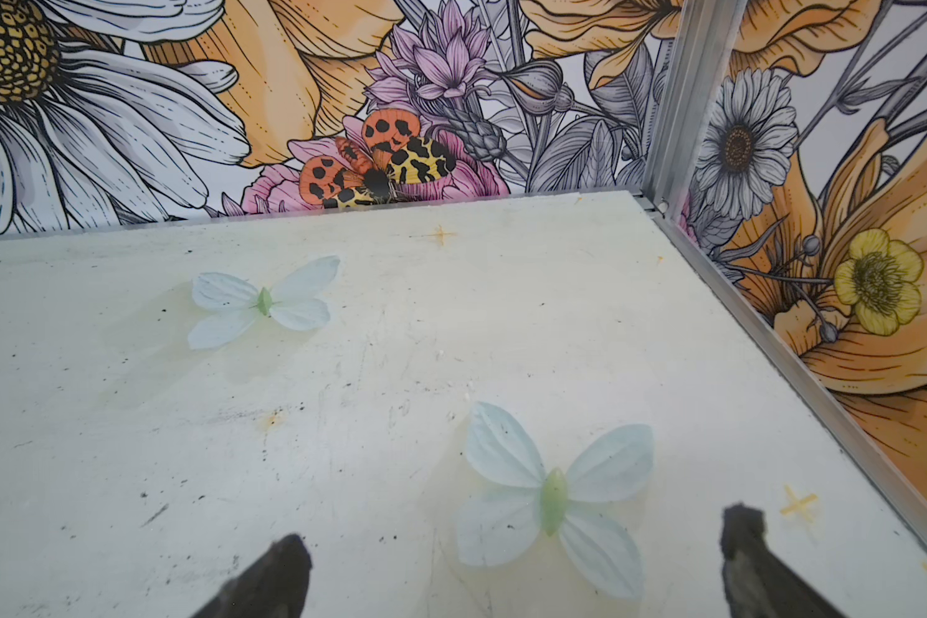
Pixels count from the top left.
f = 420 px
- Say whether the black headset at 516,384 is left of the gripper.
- This photo doesn't show any black headset.
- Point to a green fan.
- I can't see the green fan here.
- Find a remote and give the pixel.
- I can't tell, because I don't see any remote.
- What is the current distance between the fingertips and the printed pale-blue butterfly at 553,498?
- roughly 121 millimeters
